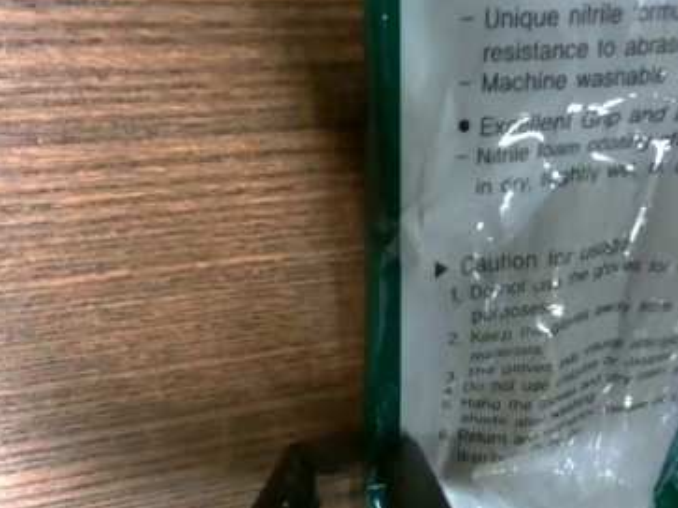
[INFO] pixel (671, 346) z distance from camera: 10 cm.
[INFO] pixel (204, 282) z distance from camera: 8 cm.
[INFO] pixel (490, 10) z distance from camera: 7 cm.
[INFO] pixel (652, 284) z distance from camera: 10 cm.
